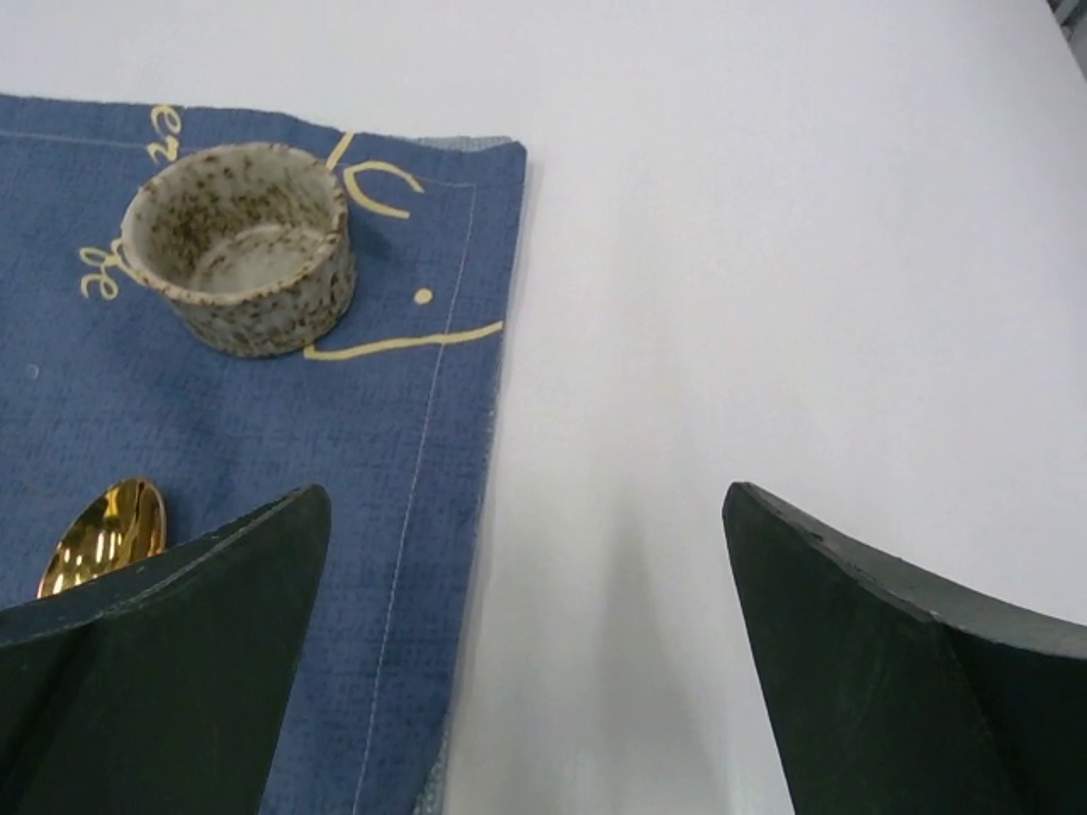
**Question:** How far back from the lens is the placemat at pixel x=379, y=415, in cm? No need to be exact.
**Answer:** 23cm

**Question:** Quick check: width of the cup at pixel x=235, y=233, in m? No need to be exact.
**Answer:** 0.07m

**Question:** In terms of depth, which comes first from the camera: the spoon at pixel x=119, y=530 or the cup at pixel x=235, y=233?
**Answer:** the spoon

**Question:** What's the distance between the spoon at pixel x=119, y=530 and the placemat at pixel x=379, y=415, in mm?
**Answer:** 82mm

